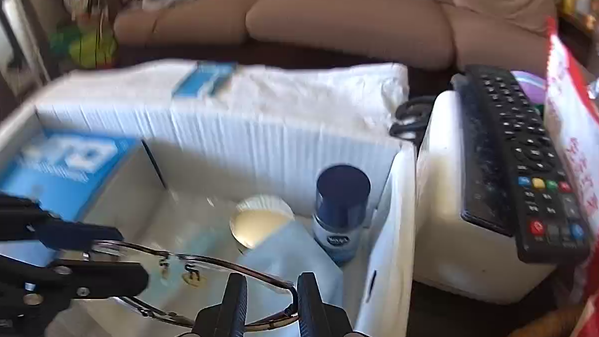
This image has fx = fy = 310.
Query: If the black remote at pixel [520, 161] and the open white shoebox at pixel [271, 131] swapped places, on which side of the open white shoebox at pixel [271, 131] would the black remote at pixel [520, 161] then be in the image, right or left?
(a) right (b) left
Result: (b) left
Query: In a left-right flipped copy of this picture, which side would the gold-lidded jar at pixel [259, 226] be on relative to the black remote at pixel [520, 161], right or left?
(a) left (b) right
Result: (b) right
